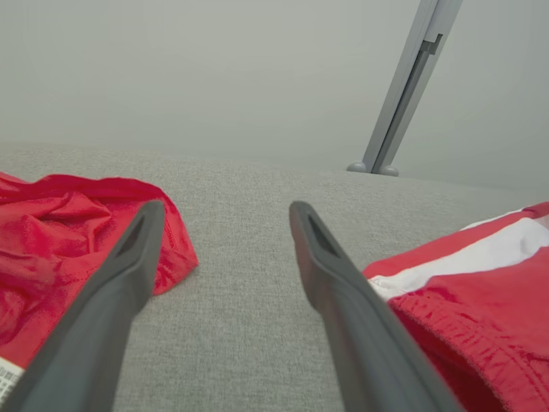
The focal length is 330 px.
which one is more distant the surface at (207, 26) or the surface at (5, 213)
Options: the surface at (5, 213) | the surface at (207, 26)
the surface at (207, 26)
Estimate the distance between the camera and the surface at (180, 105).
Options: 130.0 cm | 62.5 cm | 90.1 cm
62.5 cm
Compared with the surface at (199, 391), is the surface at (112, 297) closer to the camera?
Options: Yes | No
Yes
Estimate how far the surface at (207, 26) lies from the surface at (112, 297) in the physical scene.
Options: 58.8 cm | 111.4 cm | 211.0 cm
58.8 cm
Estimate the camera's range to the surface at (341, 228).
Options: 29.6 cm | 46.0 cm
29.6 cm
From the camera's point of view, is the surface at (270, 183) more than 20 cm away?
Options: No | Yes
Yes
